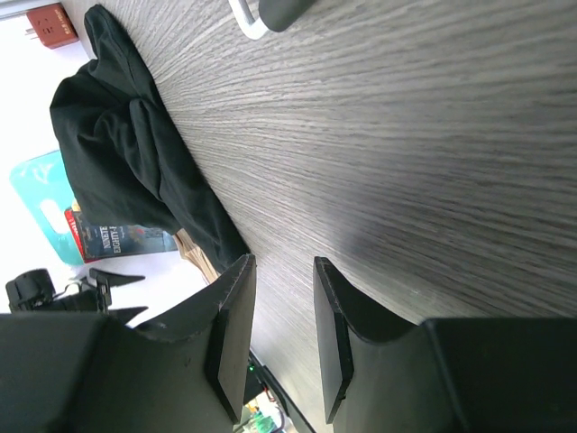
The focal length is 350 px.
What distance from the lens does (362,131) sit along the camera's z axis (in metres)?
0.10

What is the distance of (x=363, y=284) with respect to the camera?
0.475 feet

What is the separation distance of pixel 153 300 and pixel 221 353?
91.4cm

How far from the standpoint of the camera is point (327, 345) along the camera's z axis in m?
0.09

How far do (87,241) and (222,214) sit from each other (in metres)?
0.59

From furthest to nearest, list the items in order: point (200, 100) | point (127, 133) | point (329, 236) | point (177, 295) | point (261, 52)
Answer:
point (177, 295)
point (127, 133)
point (200, 100)
point (329, 236)
point (261, 52)

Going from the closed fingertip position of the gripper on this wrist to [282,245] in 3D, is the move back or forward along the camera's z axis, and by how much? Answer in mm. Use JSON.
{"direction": "forward", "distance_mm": 61}

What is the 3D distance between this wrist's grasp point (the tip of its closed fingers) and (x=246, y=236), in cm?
13.1

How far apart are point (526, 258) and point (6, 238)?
88.9 centimetres

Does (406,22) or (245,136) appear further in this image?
(245,136)

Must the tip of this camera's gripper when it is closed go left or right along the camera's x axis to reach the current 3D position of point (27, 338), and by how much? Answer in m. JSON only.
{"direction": "left", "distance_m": 0.022}

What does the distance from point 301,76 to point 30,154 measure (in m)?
0.78

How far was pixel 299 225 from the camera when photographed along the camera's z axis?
0.17 meters

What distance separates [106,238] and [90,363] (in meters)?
0.81

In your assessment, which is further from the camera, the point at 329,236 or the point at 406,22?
the point at 329,236

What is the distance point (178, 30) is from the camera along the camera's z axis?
0.18 meters

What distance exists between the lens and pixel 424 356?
3.6 centimetres

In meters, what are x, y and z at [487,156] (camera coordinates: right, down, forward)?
(0.039, -0.012, 0.070)

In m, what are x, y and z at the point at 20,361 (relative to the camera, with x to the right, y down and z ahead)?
(-0.024, 0.013, 0.032)

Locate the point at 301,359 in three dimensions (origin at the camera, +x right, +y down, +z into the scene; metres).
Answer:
(0.011, 0.134, 0.329)

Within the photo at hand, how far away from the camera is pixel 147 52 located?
26.1 cm

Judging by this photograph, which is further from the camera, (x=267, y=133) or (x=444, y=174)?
(x=267, y=133)

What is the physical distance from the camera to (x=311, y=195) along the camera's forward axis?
0.15m

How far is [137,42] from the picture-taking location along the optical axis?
0.27 metres

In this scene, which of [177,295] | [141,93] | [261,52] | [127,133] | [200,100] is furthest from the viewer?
[177,295]

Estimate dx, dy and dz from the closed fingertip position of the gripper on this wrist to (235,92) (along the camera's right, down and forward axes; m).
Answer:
(-0.022, -0.074, 0.009)

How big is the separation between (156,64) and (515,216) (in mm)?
256
